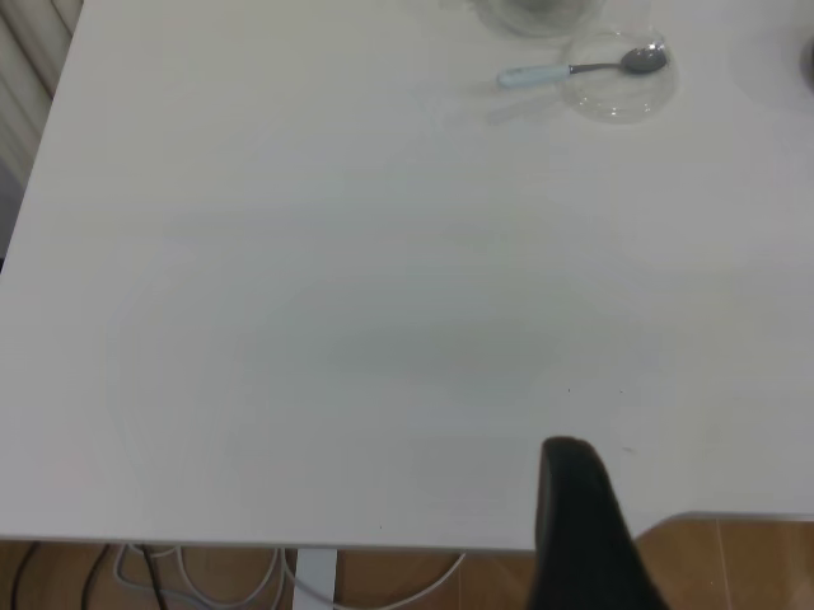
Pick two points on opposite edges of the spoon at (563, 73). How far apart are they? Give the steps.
Real size ≈ 12.5 cm
Opposite edges: (500, 85), (666, 55)
Apparent size = √((666 - 500)² + (85 - 55)²) = 169 px
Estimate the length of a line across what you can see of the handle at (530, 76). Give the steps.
Real size ≈ 5.5 cm
Opposite edges: (497, 80), (570, 72)
Apparent size = √((570 - 497)² + (80 - 72)²) = 73 px
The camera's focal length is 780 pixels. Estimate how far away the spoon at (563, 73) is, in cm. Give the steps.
Distance from the camera = focal length · real size / apparent size = 780 · 12.5 / 169 = 57.7 cm
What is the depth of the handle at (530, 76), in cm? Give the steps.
Distance from the camera = focal length · real size / apparent size = 780 · 5.5 / 73 = 58.8 cm
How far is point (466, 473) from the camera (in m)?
0.457
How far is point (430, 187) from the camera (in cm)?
54.6
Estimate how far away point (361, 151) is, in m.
0.561
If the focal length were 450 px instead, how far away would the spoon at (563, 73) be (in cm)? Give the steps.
Distance from the camera = focal length · real size / apparent size = 450 · 12.5 / 169 = 33.3 cm
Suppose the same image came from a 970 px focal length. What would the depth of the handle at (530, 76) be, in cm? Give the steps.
Distance from the camera = focal length · real size / apparent size = 970 · 5.5 / 73 = 73.1 cm
